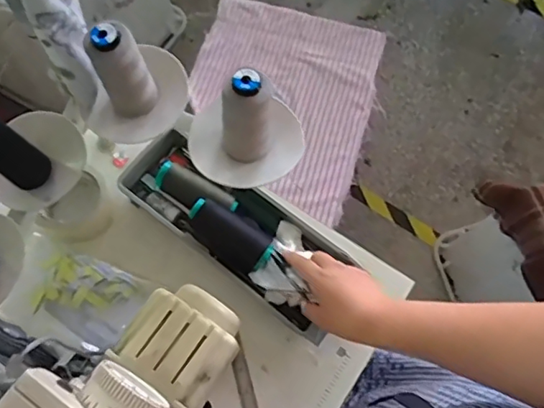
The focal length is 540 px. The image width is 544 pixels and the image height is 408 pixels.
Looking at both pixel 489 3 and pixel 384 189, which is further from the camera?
pixel 489 3

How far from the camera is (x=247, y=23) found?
4.190 ft

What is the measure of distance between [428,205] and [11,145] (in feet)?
4.01

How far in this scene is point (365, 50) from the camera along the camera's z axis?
1243 mm

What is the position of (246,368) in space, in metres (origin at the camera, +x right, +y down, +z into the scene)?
(-0.031, 0.205, 0.675)

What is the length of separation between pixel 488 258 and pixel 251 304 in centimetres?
94.8

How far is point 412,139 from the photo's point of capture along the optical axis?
1619 millimetres

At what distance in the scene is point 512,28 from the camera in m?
1.80

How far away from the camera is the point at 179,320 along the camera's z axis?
0.57 meters

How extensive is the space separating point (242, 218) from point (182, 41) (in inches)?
46.03

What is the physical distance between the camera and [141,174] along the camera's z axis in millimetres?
732

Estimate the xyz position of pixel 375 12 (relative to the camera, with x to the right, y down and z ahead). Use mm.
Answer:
(334, -618, 1752)

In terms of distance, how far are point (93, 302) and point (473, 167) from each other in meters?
1.21

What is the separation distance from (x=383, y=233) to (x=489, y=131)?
0.46 m

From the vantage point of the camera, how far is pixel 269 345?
70.0 cm

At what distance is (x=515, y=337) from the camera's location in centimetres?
43.6

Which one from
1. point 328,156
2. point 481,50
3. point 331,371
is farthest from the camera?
point 481,50

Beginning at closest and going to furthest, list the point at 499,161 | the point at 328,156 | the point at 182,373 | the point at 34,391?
the point at 34,391
the point at 182,373
the point at 328,156
the point at 499,161

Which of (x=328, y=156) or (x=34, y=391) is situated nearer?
(x=34, y=391)

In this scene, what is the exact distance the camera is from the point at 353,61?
4.052ft

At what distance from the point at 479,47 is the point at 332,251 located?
1.34 metres

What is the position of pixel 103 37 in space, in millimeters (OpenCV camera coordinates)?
(-154, -153, 498)

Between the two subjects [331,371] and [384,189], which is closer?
[331,371]
